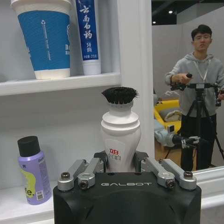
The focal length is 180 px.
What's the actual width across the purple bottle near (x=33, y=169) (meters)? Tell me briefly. Somewhere near 0.042 m.
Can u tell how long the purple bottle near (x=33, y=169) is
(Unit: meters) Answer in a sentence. My estimate is 0.124 m.
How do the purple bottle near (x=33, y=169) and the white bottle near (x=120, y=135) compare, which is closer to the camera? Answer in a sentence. It's the white bottle.
